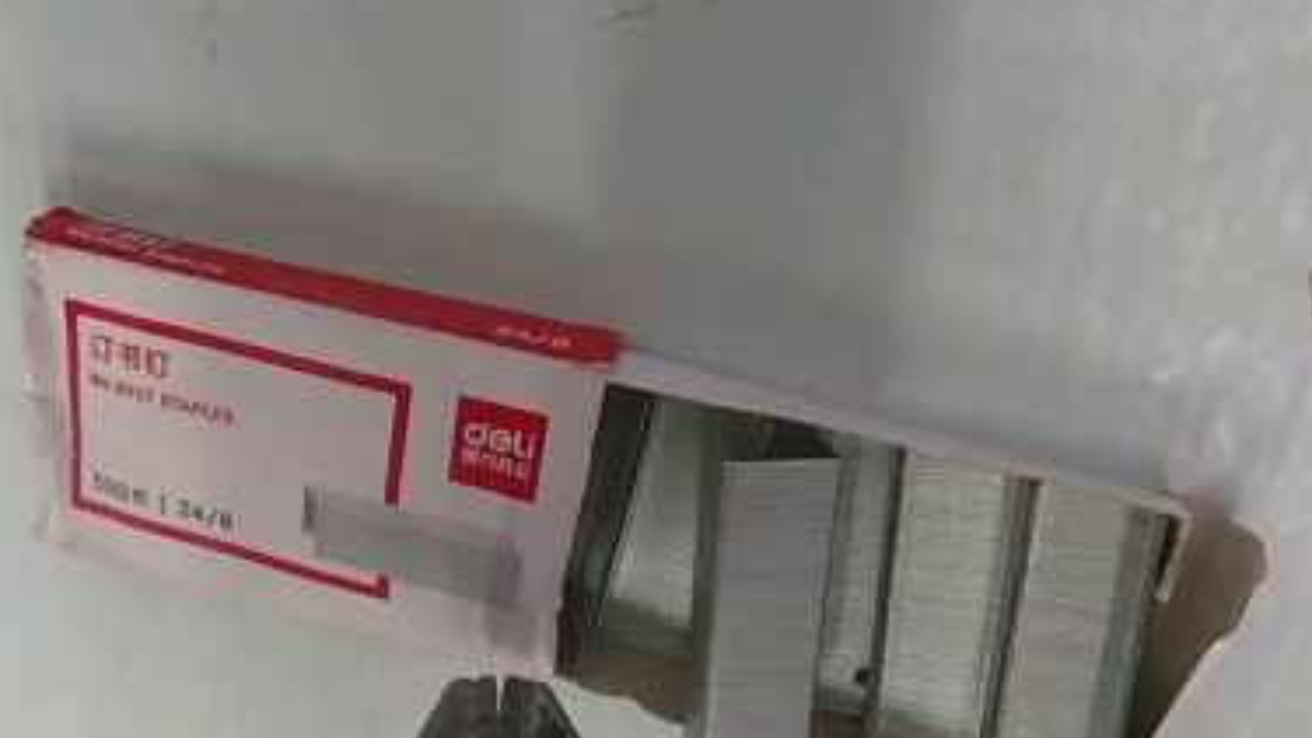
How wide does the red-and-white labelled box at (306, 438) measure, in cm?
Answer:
The red-and-white labelled box at (306, 438) is approximately 3.8 cm in width.
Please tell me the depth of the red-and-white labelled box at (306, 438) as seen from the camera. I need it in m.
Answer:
In this image, the depth of the red-and-white labelled box at (306, 438) is roughly 0.147 m.
